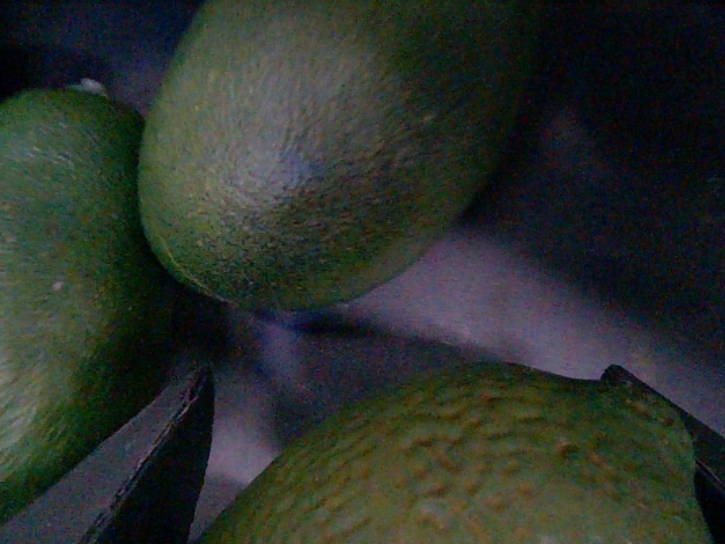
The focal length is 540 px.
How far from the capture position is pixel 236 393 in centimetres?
12.5

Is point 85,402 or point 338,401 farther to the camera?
point 338,401

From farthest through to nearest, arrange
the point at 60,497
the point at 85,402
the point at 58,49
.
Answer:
the point at 58,49
the point at 85,402
the point at 60,497

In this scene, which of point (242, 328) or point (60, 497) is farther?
point (242, 328)

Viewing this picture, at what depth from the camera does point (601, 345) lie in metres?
0.12

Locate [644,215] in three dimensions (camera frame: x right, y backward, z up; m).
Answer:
(0.064, -0.122, 0.013)

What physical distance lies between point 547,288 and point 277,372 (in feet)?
0.21

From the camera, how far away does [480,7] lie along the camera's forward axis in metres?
0.08

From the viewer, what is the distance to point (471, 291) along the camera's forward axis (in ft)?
0.40

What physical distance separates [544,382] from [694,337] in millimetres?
75

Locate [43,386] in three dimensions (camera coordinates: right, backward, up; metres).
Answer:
(-0.050, -0.084, -0.018)

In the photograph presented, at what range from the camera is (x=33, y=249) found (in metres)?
0.09

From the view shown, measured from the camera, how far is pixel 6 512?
0.08m

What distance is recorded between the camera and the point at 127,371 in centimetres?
9.6

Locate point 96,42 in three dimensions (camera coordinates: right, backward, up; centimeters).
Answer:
(-6.0, -12.0, 5.2)

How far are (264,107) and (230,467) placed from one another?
8.7 cm

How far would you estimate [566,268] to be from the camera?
4.80 inches

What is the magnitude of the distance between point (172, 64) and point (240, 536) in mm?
71

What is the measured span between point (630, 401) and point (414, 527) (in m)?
0.04

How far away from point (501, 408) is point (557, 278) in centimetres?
6.6

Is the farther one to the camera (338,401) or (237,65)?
(338,401)

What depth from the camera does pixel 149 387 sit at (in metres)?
0.10

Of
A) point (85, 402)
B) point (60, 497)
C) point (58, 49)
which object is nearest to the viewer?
point (60, 497)
